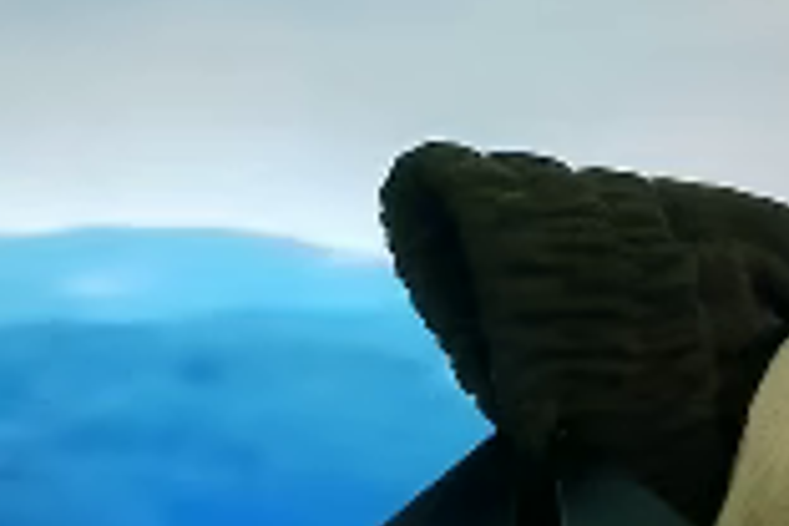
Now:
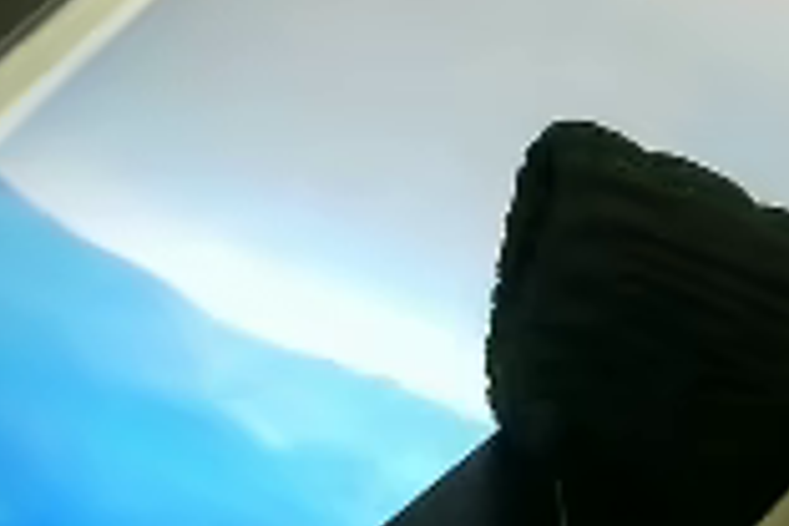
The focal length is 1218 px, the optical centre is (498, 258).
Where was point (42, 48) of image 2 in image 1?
out of view
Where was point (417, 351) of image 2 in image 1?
[28, 193]
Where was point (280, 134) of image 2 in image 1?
out of view
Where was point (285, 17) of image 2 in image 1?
out of view
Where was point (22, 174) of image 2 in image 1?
out of view
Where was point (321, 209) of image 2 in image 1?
out of view
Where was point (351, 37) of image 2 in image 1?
out of view
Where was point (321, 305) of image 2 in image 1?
out of view
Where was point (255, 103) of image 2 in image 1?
out of view
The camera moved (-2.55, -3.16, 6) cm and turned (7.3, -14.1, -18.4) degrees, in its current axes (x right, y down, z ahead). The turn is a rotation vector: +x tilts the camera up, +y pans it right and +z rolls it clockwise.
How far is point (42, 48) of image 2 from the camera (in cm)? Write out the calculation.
Same point in image 1: out of view, so can't triangulate
Depth by eye ≈ 49.4 cm
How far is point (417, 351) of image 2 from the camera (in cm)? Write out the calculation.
Same point in image 1: (28, 193)
Lens distortion: small
With the camera's turn undone = (28, 193) rotated by (-7.3, 14.1, 18.4) degrees = (362, 256)
Shift in y = 256 - 351 = -95 px
Pixels from centre = 256 - 258 = -2 px
Depth = (focal length × move down - pixels from centre × move ahead) / shift = (1218 × (-3.16) - (-2) × 6) / (-95) = (-3848.88 - (-12)) / (-95) = -3836.88 / (-95) = 40.4 cm
